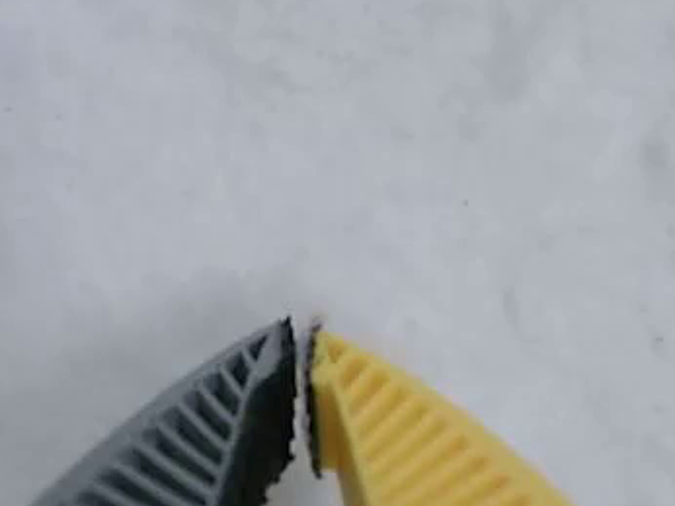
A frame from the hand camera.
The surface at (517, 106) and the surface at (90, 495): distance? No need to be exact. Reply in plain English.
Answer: The straight-line distance between the surface at (517, 106) and the surface at (90, 495) is 4 inches.
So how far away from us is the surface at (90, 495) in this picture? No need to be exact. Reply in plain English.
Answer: In camera coordinates, the surface at (90, 495) has a depth of 4 inches.
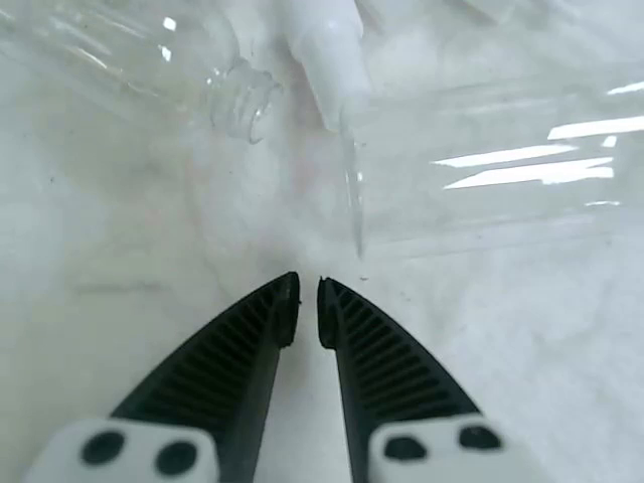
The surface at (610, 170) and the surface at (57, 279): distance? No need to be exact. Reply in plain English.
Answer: The straight-line distance between the surface at (610, 170) and the surface at (57, 279) is 7 inches.
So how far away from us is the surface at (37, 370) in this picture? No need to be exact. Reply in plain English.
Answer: In camera coordinates, the surface at (37, 370) has a depth of 6 inches.
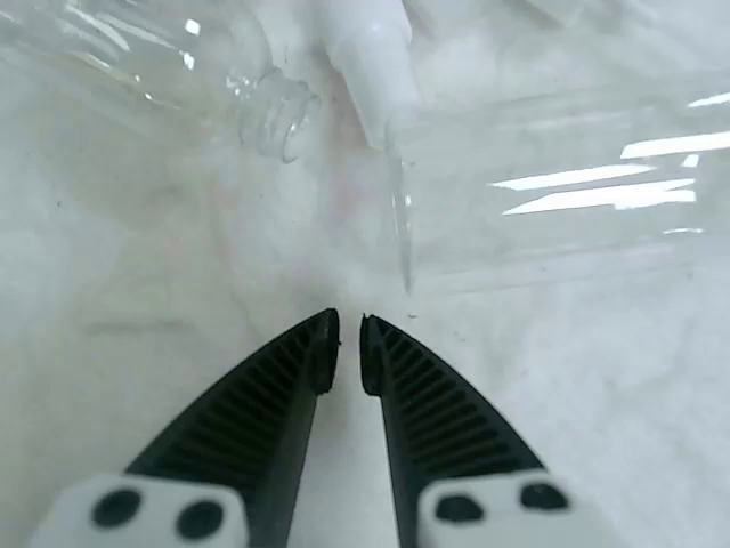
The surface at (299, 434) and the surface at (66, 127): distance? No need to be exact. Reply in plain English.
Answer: The straight-line distance between the surface at (299, 434) and the surface at (66, 127) is 5 inches.
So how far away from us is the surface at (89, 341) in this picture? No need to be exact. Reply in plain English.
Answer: In camera coordinates, the surface at (89, 341) has a depth of 6 inches.
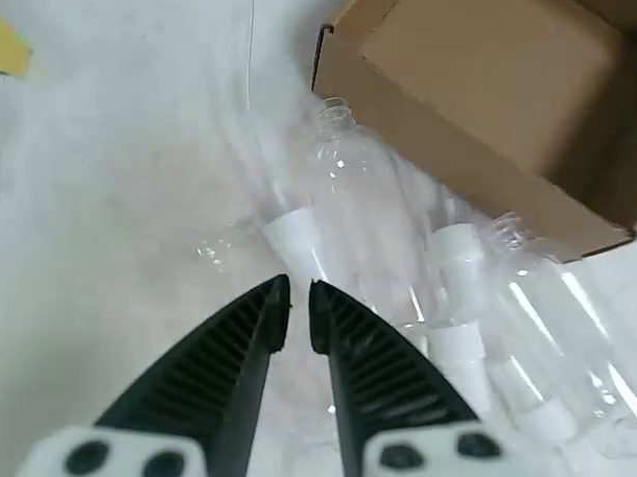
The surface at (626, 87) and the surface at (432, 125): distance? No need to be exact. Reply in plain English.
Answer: The straight-line distance between the surface at (626, 87) and the surface at (432, 125) is 6 inches.
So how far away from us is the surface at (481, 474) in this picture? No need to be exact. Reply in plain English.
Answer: In camera coordinates, the surface at (481, 474) has a depth of 3 inches.
